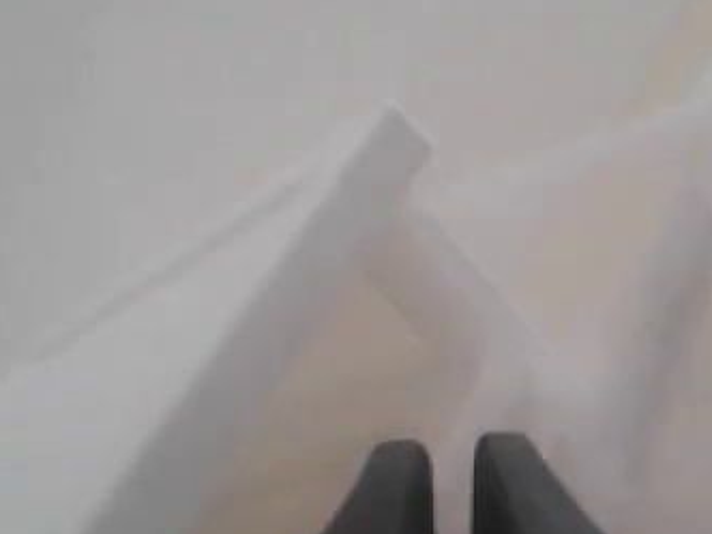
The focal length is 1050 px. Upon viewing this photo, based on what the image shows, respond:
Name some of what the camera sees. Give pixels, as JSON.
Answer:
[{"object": "white cabinet", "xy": [119, 494]}]

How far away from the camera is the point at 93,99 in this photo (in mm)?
505

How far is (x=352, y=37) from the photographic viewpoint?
0.579 m

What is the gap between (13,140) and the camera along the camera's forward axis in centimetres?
48.5

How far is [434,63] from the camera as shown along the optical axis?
0.600m

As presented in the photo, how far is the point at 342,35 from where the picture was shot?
1.889 ft

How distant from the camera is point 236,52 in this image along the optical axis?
0.545 m
